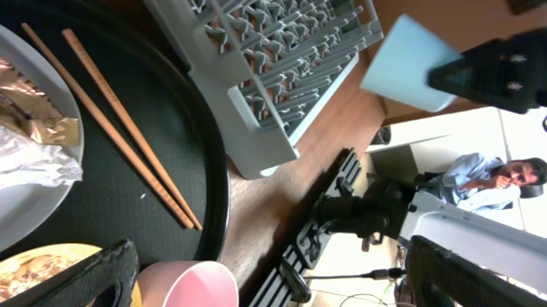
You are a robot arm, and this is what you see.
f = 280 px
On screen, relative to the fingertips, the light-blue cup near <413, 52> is higher.
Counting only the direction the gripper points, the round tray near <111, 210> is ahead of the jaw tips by 0.14 meters.
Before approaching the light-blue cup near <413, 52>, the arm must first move 0.13 meters right and 0.04 meters up.
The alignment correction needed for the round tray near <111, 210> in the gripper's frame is 0.15 meters left and 0.09 meters down.
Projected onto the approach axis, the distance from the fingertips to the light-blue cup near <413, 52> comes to 0.20 meters.
